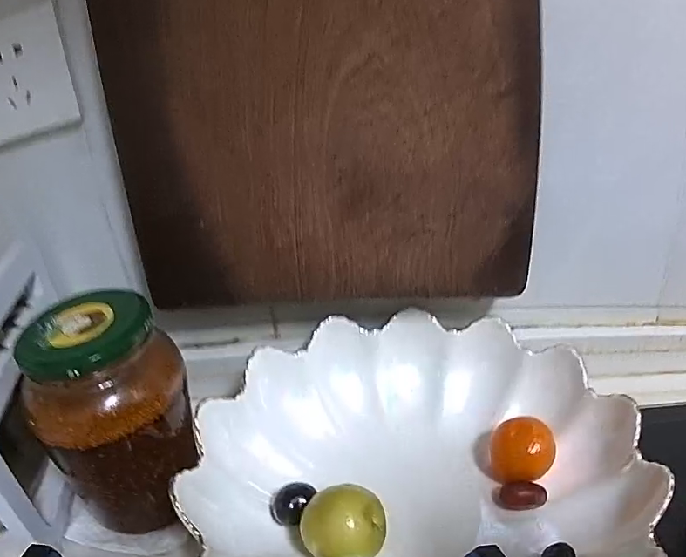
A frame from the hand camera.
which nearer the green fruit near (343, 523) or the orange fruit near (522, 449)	The green fruit.
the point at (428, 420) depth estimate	381 millimetres.
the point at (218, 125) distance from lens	314 millimetres.
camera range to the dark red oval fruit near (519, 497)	303 millimetres.
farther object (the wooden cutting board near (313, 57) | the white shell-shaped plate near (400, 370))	The white shell-shaped plate.
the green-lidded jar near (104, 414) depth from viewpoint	255 millimetres.
